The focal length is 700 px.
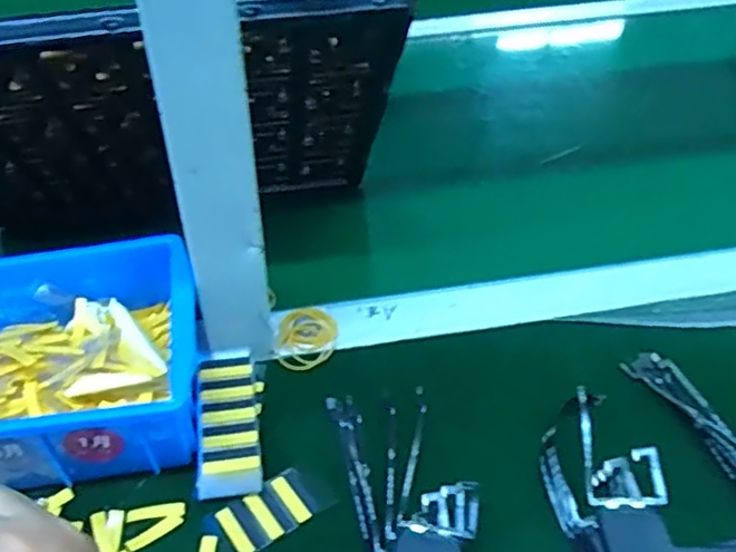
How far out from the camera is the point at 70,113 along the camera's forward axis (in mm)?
410

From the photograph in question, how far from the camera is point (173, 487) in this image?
361 mm

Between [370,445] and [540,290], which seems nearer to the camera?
[370,445]

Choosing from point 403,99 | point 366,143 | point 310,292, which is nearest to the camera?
point 366,143

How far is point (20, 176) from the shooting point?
0.485 m

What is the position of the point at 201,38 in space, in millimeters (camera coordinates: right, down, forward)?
(-71, -99, 299)

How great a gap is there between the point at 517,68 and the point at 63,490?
1.992 feet

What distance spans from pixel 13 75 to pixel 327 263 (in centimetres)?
28.7

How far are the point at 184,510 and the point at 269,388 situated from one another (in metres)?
0.093

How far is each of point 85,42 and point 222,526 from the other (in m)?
0.250

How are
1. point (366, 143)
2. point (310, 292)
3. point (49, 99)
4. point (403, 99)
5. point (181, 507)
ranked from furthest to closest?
point (403, 99)
point (310, 292)
point (366, 143)
point (49, 99)
point (181, 507)

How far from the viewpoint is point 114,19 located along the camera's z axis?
1.107ft

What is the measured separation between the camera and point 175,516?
35.0 cm

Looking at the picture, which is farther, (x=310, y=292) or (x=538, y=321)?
(x=310, y=292)

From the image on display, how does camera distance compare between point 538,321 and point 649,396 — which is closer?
point 649,396

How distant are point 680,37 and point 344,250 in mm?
1027

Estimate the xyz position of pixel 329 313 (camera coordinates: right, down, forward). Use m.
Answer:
(-0.027, 0.026, 0.470)

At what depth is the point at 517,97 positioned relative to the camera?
730 mm

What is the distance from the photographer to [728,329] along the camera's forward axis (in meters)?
0.462

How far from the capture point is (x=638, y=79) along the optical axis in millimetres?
784

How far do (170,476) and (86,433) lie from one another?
5.4 centimetres

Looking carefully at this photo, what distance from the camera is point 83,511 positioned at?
0.354 metres

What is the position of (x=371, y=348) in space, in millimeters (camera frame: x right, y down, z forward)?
(2, 48, 449)
